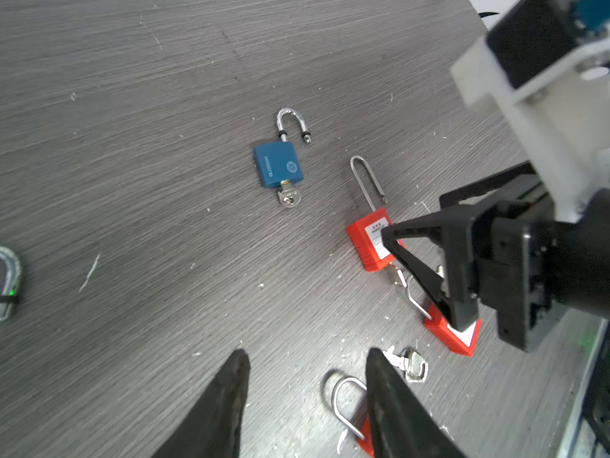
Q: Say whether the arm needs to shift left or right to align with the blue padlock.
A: left
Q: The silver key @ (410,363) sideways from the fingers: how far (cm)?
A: right 9.8 cm
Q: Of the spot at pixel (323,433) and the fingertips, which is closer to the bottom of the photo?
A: the spot at pixel (323,433)
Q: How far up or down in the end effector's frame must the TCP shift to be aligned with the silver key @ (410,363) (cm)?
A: down 12.6 cm
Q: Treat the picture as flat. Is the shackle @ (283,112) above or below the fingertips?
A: above
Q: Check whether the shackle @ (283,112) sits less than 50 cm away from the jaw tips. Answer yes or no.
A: yes
